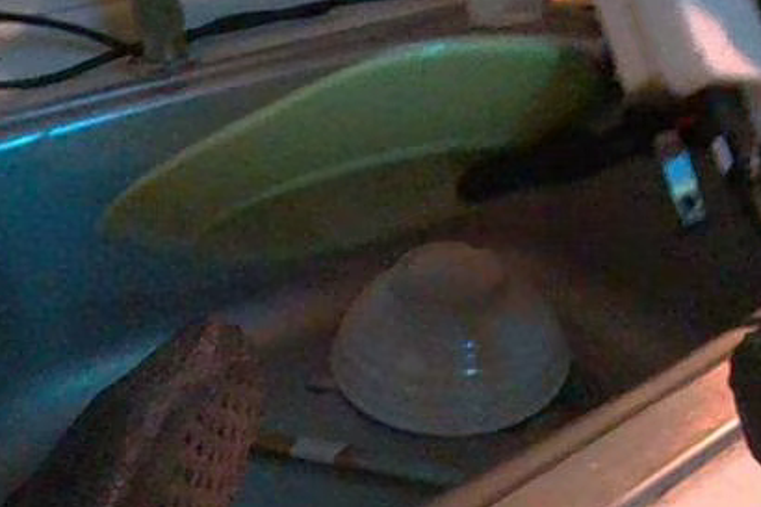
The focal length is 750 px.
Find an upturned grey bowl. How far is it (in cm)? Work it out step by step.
Position in the image: (451, 340)
Edges: (371, 285), (529, 416)
Size in the image = √((529 - 371)² + (416 - 285)²) = 205 px
Real size ≈ 13.1 cm
Depth = focal length × real size / size in the image = 750 × 13.1 / 205 = 47.9 cm
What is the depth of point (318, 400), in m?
0.467
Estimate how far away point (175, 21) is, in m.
0.438
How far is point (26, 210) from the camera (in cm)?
40.2
